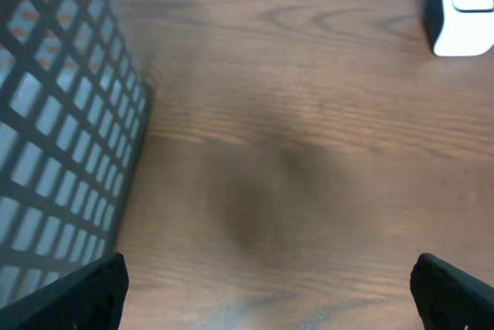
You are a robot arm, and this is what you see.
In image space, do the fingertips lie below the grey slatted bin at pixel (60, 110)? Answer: yes
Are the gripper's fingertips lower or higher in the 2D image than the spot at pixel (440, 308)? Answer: higher
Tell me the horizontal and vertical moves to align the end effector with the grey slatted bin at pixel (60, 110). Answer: 15 cm to the left, then 1 cm up
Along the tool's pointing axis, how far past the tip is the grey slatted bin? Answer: 14 cm
